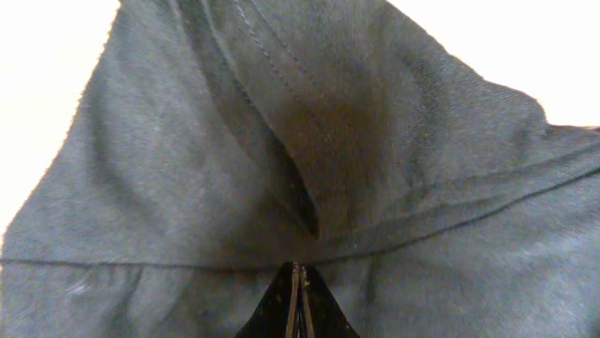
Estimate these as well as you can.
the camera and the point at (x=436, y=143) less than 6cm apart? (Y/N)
N
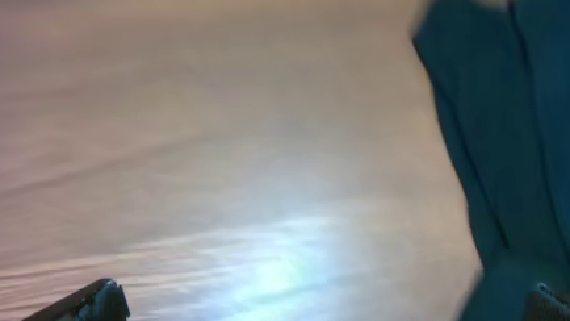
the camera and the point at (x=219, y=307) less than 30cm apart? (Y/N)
N
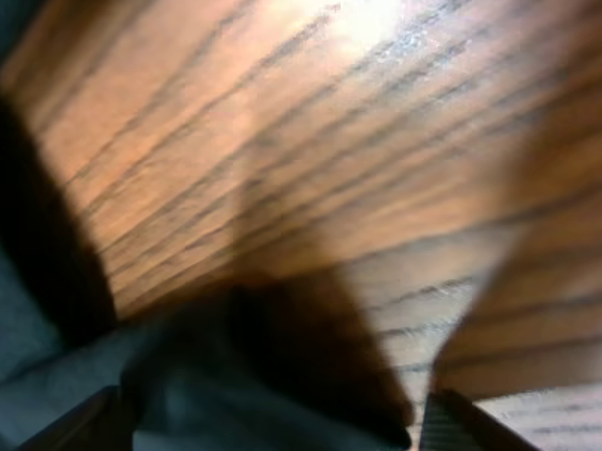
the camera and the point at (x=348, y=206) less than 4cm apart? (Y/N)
N
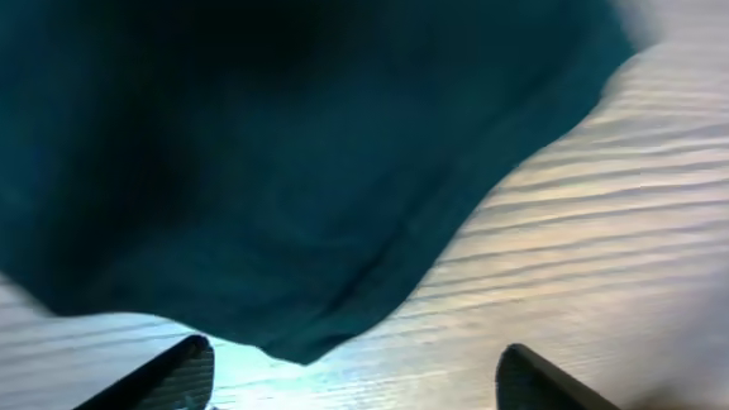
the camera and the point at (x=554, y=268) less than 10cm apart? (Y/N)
N
